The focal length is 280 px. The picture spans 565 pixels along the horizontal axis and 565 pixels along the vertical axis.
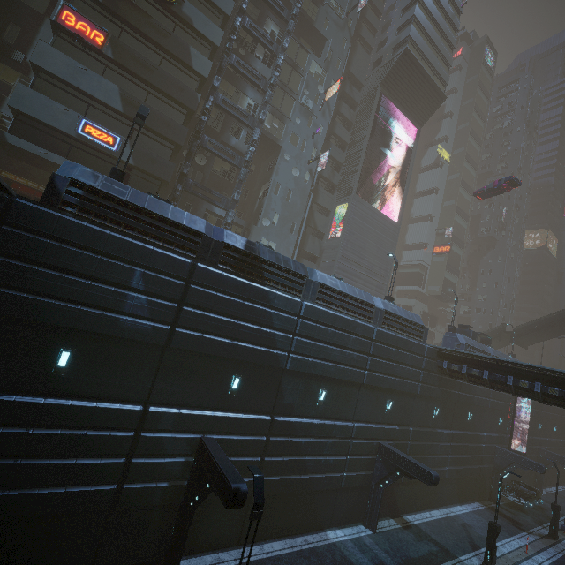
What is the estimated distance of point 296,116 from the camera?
30.0m

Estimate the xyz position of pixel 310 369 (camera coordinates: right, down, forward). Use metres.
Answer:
(1.50, 4.68, 15.20)

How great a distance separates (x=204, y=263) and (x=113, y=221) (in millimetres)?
3788

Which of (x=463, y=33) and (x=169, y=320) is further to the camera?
(x=463, y=33)

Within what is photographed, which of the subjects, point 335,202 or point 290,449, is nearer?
point 290,449

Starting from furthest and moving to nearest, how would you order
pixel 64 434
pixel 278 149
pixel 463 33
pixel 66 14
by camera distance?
pixel 463 33 → pixel 278 149 → pixel 66 14 → pixel 64 434

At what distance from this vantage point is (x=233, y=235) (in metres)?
13.8

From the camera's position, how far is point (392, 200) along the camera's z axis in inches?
1554

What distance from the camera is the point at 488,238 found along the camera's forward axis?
63812 millimetres

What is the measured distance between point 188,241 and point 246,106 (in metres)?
21.1

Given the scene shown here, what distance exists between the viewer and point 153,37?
780 inches

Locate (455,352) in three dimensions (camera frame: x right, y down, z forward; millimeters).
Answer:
(13941, 5640, 22703)

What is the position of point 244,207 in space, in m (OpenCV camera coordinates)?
(-4.32, -8.48, 31.75)

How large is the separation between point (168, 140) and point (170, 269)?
46.0 ft

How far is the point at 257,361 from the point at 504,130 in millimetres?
90126

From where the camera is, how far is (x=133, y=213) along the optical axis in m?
11.1

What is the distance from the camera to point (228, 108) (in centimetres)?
2402

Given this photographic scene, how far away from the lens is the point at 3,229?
8758 mm

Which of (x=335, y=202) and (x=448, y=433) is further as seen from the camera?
(x=335, y=202)

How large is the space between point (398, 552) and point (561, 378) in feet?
43.9

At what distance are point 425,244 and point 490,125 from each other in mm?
45942

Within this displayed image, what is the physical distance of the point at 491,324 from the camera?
59688mm

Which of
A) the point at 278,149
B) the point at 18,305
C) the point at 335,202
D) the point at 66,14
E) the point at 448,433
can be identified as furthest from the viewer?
the point at 335,202
